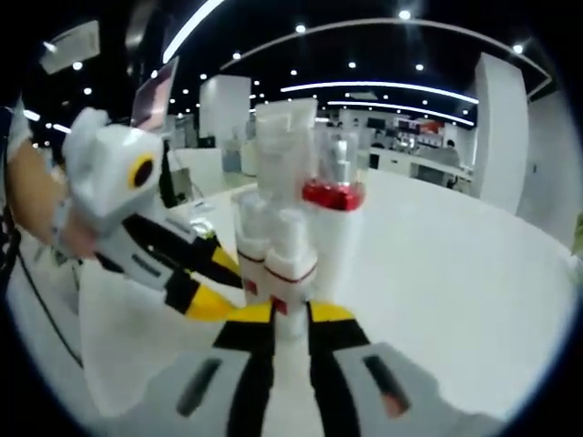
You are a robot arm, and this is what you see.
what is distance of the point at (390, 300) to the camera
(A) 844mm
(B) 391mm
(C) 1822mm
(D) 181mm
D
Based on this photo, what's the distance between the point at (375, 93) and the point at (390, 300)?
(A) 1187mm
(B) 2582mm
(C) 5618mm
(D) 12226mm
C
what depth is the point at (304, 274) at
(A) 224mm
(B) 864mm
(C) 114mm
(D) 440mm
C
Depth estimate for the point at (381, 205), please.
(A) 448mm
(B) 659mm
A
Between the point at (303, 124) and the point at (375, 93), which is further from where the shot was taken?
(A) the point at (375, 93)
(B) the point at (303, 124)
A
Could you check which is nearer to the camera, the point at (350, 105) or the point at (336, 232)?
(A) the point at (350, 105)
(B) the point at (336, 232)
B
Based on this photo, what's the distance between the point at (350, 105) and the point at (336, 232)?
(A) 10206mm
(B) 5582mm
B
